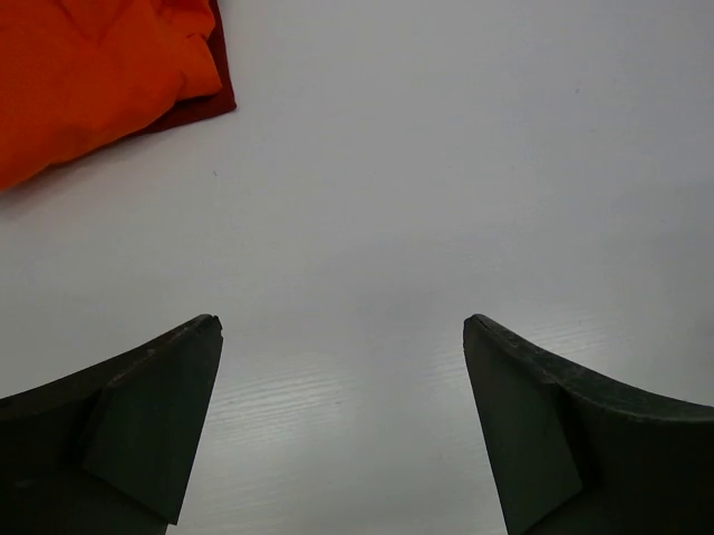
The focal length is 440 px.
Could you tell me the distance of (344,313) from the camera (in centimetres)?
34.7

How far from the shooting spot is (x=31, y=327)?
33.6cm

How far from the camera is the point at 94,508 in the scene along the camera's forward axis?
80mm

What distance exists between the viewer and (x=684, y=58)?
45.7 cm

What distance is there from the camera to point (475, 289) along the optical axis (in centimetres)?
35.8

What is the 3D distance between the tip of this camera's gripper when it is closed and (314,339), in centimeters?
19.5

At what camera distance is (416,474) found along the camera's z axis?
1.003 feet

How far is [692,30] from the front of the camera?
0.47 metres

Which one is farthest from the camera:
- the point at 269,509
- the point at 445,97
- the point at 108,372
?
the point at 445,97

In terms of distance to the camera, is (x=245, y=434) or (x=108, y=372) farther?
(x=245, y=434)

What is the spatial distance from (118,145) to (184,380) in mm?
360

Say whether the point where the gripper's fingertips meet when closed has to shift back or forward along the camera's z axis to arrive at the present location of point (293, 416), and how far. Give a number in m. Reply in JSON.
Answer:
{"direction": "forward", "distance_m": 0.168}

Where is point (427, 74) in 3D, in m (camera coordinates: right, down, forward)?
(0.068, -0.202, 0.440)

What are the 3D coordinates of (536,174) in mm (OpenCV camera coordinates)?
(162, -91, 399)

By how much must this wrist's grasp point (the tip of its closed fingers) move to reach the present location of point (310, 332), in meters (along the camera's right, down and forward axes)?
(-0.033, 0.030, 0.191)

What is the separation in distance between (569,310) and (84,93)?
1.428 feet

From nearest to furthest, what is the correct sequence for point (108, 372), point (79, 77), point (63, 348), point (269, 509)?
1. point (108, 372)
2. point (269, 509)
3. point (63, 348)
4. point (79, 77)

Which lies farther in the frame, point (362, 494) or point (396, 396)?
point (396, 396)

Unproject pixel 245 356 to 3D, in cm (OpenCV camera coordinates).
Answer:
(-8.7, 6.3, 33.3)

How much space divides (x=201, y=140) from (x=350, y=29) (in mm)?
201

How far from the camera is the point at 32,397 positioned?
0.08m

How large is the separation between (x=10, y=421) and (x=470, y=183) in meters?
0.38

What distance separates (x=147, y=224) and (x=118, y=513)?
326 mm

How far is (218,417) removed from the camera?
316mm

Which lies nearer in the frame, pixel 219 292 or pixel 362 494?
pixel 362 494

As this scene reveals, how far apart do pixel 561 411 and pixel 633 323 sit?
0.33 metres

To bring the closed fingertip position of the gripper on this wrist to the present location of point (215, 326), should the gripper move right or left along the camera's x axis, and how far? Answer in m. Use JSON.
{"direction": "left", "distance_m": 0.043}
